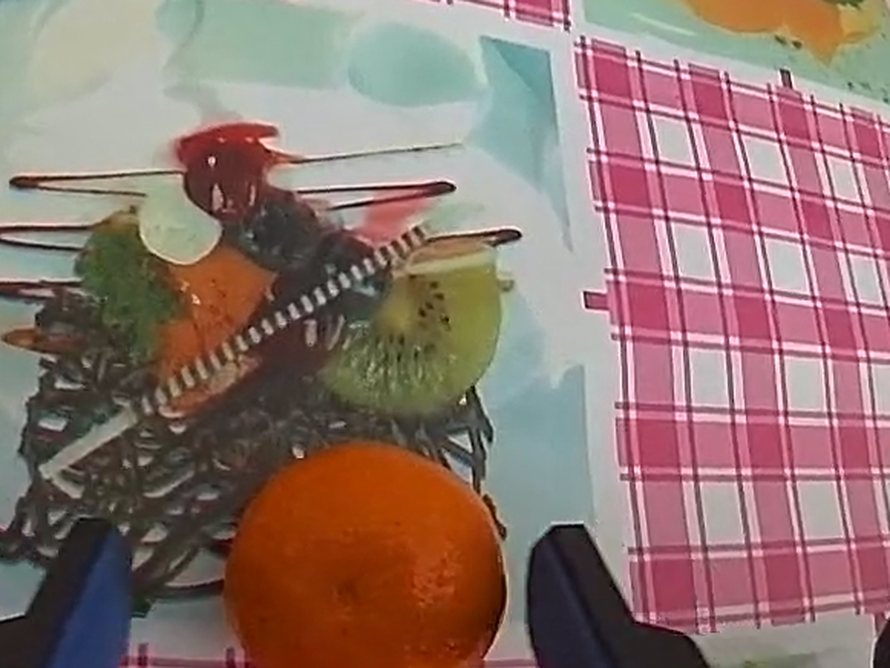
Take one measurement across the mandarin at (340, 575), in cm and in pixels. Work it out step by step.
Actual size ≈ 3.6 cm
Opposite edges: (229, 553), (504, 608)
Size in pixels = √((504 - 229)² + (608 - 553)²) = 280 px
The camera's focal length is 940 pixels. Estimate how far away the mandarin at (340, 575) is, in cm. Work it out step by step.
Distance from the camera = focal length · actual size / size in pixels = 940 · 3.6 / 280 = 12.1 cm
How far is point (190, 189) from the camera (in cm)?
15.9
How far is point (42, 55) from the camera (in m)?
0.16
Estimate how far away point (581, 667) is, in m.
0.09
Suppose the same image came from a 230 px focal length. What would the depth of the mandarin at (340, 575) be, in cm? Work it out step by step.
Distance from the camera = focal length · actual size / size in pixels = 230 · 3.6 / 280 = 3.0 cm
